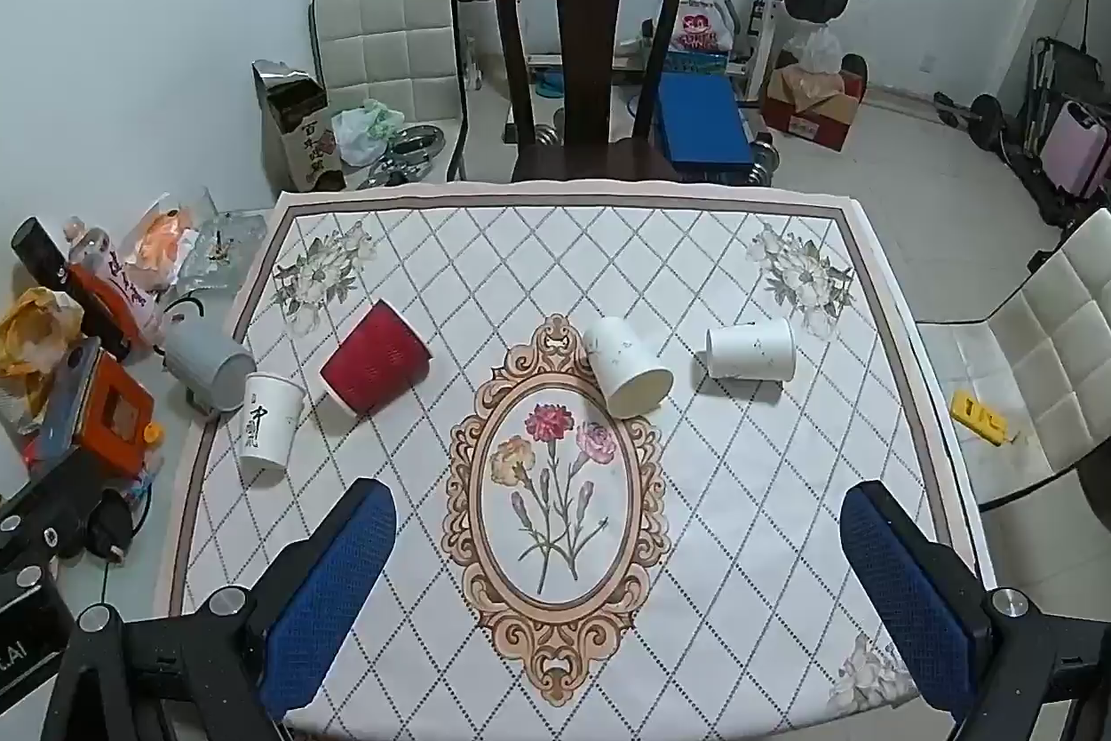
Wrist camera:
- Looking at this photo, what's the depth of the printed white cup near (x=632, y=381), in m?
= 0.527
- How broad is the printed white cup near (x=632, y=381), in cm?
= 6.0
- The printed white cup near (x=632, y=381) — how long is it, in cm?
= 10.7
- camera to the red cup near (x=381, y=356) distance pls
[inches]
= 20.7
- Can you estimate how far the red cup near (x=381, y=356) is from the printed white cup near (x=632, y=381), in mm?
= 257
